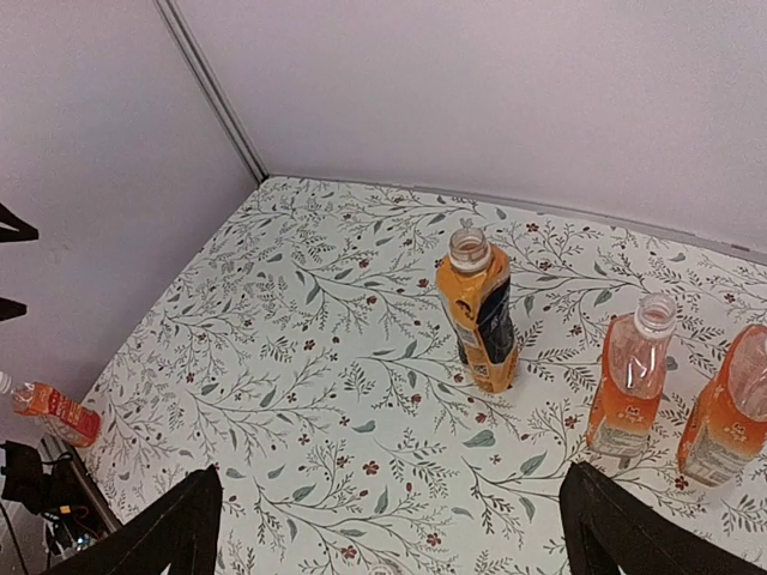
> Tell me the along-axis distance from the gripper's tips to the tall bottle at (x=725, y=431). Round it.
Around 3in
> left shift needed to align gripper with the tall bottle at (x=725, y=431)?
No
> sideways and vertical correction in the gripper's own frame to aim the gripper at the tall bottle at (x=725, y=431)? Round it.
10in right; 4in down
